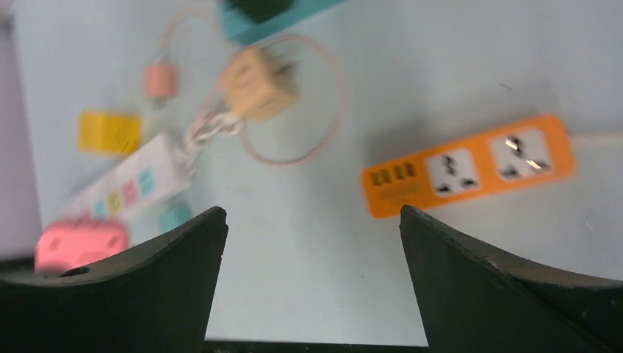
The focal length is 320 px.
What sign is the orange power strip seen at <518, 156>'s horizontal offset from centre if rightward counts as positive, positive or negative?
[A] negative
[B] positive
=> [B] positive
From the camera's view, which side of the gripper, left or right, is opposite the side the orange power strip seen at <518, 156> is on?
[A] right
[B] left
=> [B] left
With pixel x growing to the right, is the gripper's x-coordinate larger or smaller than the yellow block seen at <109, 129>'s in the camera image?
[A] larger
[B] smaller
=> [A] larger
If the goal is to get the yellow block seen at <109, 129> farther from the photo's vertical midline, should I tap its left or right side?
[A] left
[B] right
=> [B] right
